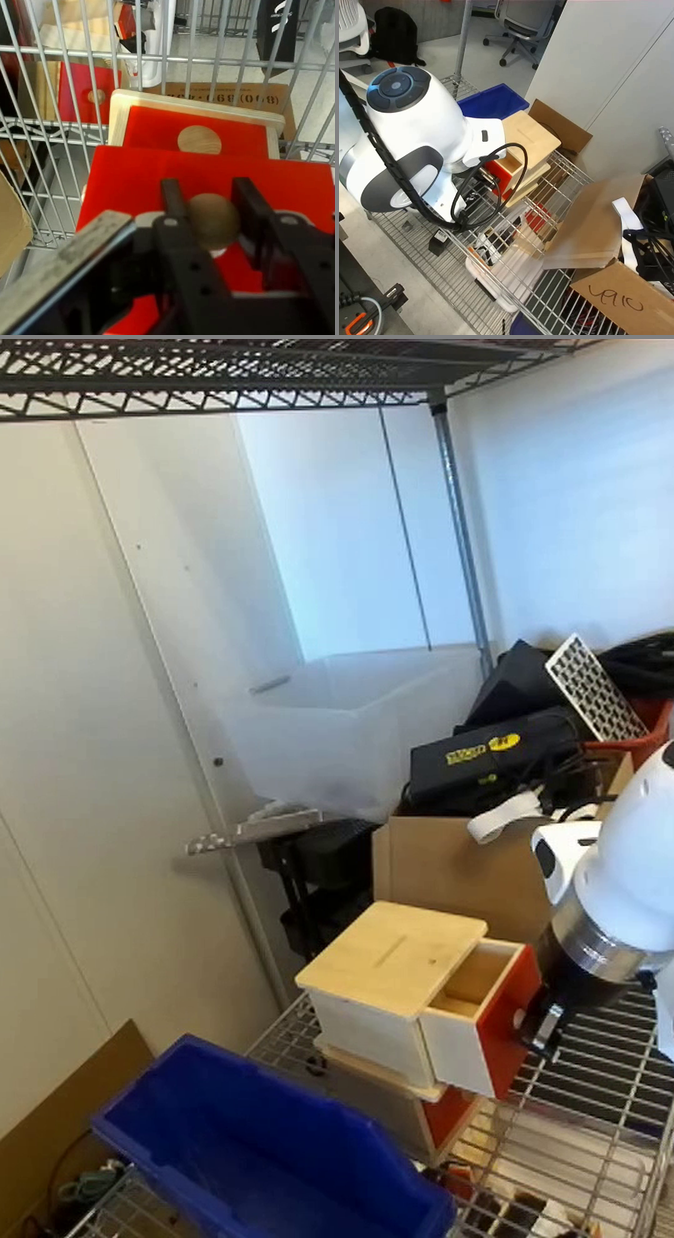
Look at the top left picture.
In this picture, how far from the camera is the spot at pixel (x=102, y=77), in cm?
62.4cm

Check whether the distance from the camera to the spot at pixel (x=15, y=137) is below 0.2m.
no

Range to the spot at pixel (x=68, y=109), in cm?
58.6cm

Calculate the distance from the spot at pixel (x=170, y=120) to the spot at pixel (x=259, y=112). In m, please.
0.074m

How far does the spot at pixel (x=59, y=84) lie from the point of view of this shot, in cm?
57.4cm

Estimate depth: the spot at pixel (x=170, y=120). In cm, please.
33.3cm

